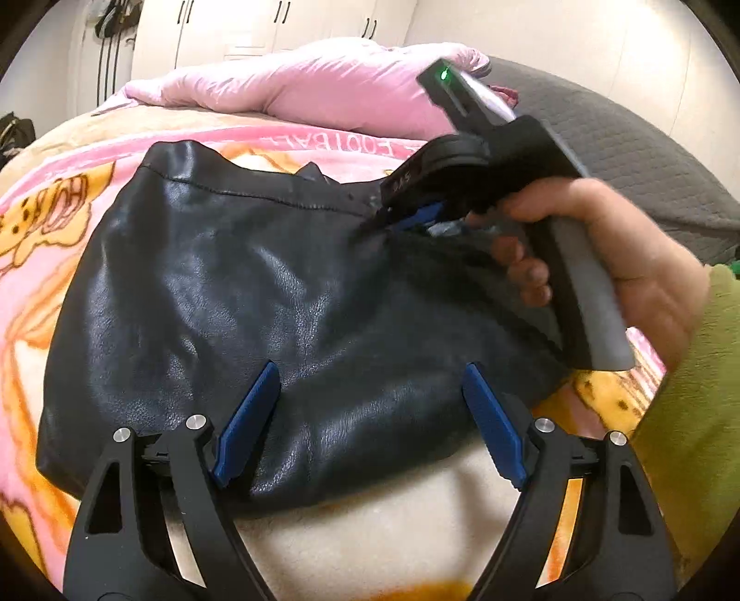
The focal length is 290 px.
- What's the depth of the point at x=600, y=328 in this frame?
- 105 mm
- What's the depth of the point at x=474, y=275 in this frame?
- 191 mm
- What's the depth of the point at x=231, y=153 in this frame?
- 331 mm
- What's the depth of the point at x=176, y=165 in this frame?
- 156 mm
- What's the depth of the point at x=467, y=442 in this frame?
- 130 mm
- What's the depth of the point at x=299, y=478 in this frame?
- 84 mm
